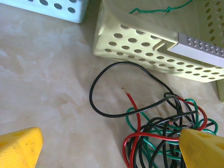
How would you describe where the yellow basket located at (x=147, y=38) is, relative to the fingers, on all three gripper axes? -> 3.3 cm right, 5.5 cm up and 6.2 cm forward to reach the yellow basket located at (x=147, y=38).
